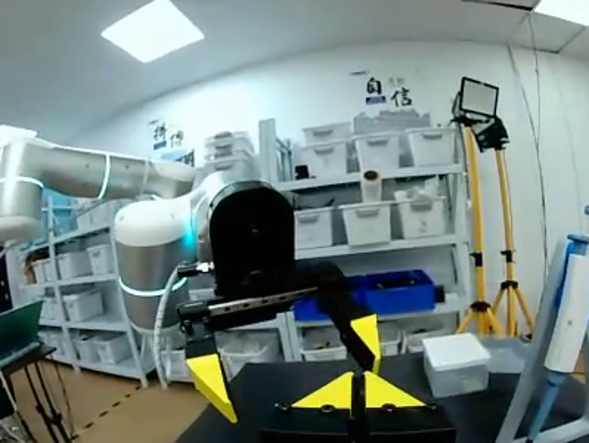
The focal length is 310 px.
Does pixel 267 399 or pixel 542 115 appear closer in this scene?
pixel 267 399

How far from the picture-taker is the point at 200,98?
269.5 cm

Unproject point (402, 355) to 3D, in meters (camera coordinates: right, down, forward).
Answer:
(0.236, 0.300, 0.624)

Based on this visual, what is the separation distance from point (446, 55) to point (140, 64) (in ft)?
8.444

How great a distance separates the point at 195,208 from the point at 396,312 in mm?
1544

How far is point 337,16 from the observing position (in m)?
1.969

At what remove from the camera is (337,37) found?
2257 mm

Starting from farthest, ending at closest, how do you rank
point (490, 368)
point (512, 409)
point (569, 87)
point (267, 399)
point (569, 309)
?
1. point (569, 87)
2. point (267, 399)
3. point (490, 368)
4. point (512, 409)
5. point (569, 309)

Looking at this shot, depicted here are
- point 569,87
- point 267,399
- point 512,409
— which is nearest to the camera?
point 512,409

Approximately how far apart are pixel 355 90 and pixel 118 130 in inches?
98.46

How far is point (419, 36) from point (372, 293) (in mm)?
2137

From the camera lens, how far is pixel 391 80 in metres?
2.265

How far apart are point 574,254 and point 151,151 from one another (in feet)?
10.500

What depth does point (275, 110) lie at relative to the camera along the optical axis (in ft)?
8.195

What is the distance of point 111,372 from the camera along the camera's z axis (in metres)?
2.470

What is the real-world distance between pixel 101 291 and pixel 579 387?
3734 mm

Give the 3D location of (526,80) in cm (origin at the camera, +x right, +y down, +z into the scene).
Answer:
(189.7, -133.9, 196.1)

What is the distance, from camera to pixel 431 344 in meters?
0.500

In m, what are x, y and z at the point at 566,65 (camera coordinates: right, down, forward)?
(2.412, -1.654, 1.843)

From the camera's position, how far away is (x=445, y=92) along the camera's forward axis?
7.069 ft

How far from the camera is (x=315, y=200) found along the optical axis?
2311 millimetres

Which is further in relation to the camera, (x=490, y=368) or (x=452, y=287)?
(x=452, y=287)

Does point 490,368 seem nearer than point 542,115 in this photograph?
Yes
